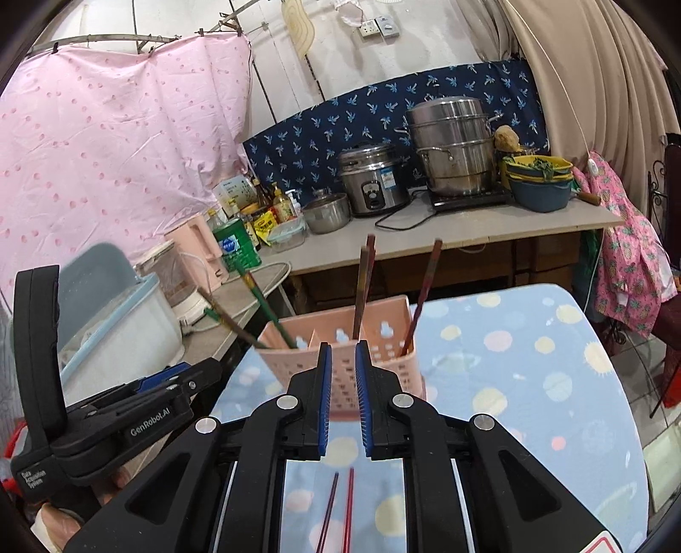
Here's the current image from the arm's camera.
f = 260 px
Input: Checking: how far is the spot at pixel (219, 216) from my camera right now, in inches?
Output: Roughly 42.0 inches.
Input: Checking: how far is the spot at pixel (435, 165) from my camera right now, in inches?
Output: Roughly 29.0 inches.
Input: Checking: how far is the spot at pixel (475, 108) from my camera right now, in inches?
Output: Roughly 23.4 inches.
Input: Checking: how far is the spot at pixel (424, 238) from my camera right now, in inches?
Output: Roughly 26.6 inches.
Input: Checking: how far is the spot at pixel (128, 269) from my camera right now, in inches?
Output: Roughly 18.8 inches.
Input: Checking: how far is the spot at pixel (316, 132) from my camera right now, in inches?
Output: Roughly 42.0 inches.
